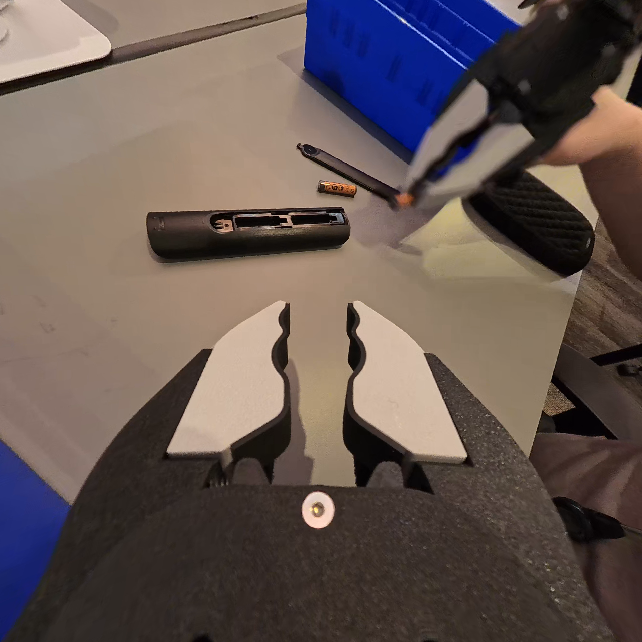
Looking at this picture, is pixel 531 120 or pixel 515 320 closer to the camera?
pixel 531 120

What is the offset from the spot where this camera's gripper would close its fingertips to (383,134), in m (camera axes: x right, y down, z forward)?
(0.087, -0.249, 0.226)

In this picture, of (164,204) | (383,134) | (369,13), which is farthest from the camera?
(383,134)

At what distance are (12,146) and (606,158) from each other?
0.53 metres

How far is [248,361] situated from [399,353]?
5.1 centimetres

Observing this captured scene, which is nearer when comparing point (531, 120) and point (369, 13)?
point (531, 120)

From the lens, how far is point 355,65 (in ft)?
1.11

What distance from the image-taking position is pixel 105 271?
211mm

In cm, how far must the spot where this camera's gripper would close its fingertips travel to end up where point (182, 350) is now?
12.3

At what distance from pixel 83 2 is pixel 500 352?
2.051ft

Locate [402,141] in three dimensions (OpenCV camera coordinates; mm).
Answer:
(111, -243, 365)

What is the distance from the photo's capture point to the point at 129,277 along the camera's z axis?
214 mm

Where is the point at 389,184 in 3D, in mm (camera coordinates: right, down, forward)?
(85, -169, 334)

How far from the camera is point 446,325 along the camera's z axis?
10.74 inches

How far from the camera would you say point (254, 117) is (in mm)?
320

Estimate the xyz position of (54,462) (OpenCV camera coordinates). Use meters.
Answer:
(-0.160, 0.085, 0.161)

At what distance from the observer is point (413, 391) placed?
0.08 m

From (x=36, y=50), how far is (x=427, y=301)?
1.543 ft

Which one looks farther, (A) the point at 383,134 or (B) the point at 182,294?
(A) the point at 383,134

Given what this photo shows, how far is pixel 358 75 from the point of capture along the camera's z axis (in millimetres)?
343

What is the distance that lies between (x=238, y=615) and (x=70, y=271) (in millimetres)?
256

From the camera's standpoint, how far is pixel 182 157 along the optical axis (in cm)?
27.1

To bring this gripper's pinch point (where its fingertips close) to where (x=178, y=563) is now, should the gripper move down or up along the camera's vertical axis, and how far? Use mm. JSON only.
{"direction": "down", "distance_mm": 46}

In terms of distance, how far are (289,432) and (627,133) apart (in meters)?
0.36

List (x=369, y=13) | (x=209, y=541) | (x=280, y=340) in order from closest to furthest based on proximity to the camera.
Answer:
(x=209, y=541) < (x=280, y=340) < (x=369, y=13)

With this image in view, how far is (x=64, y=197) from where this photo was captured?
0.23 meters

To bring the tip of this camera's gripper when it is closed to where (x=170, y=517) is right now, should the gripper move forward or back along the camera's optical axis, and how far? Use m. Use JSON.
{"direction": "back", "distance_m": 0.097}
